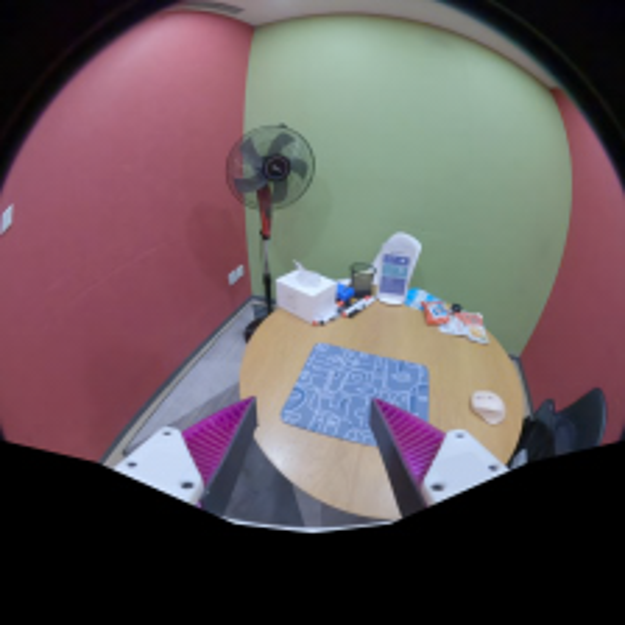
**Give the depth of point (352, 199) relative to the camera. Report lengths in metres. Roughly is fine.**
Roughly 1.38m.

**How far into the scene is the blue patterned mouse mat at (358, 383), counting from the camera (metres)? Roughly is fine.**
I'd estimate 0.52m.

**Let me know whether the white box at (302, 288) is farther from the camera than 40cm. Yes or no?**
Yes.

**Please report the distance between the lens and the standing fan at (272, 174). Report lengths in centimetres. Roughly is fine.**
97cm, roughly.

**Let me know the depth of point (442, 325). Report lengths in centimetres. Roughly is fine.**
Its depth is about 71cm.

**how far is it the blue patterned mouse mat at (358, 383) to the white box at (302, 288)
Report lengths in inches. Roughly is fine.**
approx 12in

